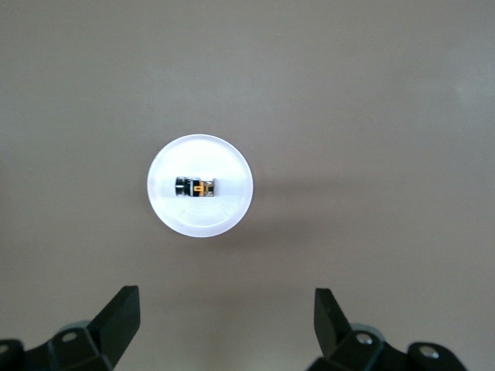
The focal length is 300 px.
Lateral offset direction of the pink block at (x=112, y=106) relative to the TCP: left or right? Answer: I'd need a view that shows the pink block, and this one doesn't.
Measure the gap from the fingertips to the plate. Report lengths in m. Answer: around 0.389 metres
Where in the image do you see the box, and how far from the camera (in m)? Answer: I can't see the box here.
